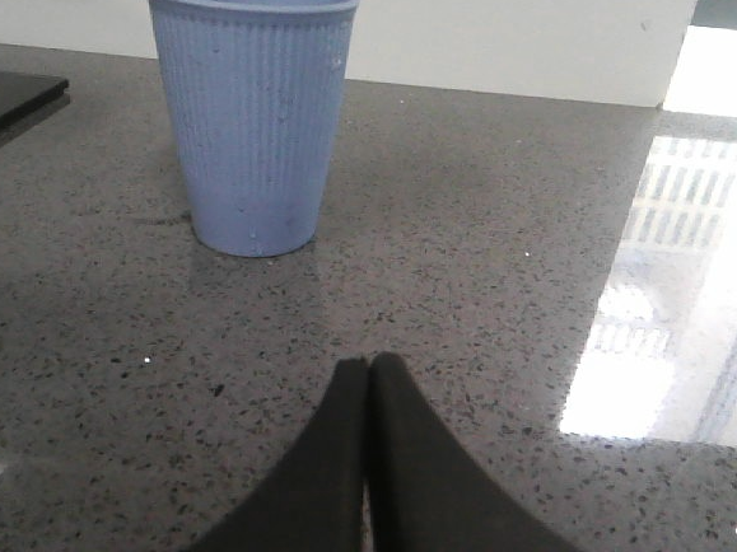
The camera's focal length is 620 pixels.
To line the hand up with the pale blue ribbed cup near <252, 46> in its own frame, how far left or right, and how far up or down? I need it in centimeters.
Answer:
4.2 centimeters to the left; 5.5 centimeters up
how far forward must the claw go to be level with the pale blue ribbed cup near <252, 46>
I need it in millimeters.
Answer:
130 millimeters
